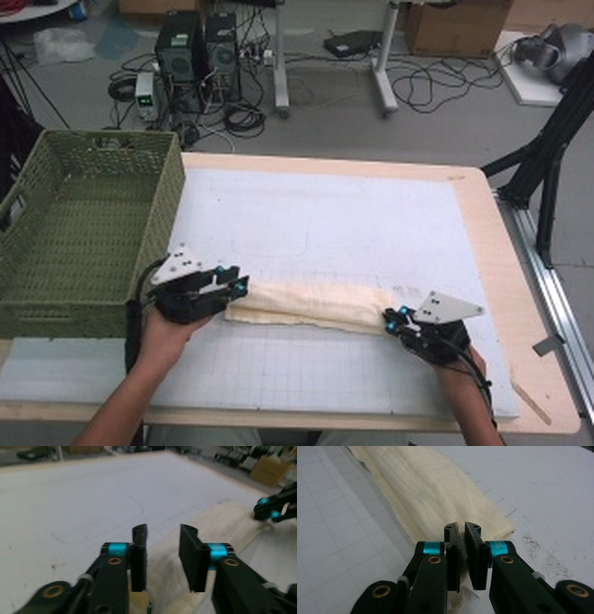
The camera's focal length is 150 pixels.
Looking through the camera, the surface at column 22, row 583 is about 15 centimetres away.
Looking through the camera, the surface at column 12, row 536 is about 18 centimetres away.
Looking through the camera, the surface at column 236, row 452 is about 334 centimetres away.
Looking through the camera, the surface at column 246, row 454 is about 311 centimetres away.
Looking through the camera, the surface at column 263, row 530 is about 29 centimetres away.
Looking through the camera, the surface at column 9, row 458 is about 167 centimetres away.
